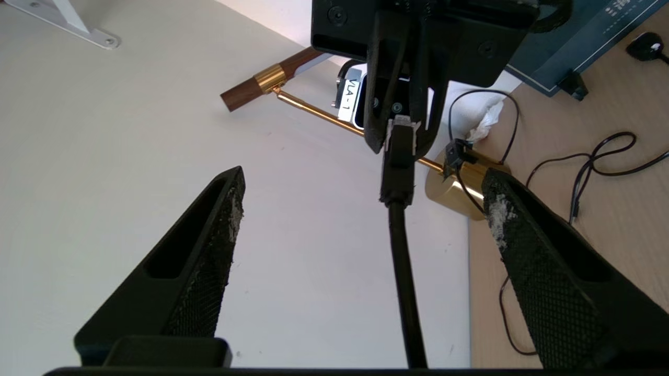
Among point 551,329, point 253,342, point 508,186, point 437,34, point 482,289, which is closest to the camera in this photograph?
point 551,329

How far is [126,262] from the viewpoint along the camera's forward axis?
0.426 meters

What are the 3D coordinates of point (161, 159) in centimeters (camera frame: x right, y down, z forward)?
(-26.5, -5.2, 52.3)

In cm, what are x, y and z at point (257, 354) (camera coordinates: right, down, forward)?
(-9.4, 19.8, 41.7)

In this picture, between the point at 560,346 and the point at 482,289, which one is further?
the point at 482,289

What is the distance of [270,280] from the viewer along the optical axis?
47.6 cm

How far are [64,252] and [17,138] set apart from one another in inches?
7.47

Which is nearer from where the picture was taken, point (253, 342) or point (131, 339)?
point (131, 339)

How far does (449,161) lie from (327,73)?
0.337 metres

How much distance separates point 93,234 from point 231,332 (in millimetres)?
216

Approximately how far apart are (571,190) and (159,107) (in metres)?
0.646

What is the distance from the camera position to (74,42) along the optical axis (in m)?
0.583

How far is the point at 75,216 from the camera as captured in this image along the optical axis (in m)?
0.436

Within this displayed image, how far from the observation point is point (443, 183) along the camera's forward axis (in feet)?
2.014

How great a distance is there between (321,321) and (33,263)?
0.350 m

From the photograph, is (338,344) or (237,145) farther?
(237,145)

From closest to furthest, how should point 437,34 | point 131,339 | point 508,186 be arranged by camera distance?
1. point 131,339
2. point 508,186
3. point 437,34

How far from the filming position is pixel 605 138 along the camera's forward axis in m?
0.455

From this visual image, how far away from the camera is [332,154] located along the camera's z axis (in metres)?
0.650

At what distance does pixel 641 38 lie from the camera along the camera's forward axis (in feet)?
1.423

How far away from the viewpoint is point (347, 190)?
0.612 metres

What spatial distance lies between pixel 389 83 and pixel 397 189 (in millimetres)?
60

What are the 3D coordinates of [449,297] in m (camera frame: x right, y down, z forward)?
(0.189, 0.171, 0.558)
